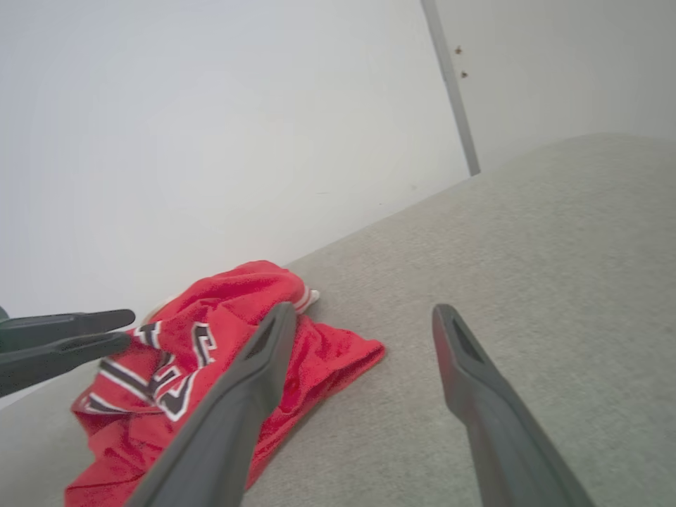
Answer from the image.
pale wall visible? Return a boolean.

True

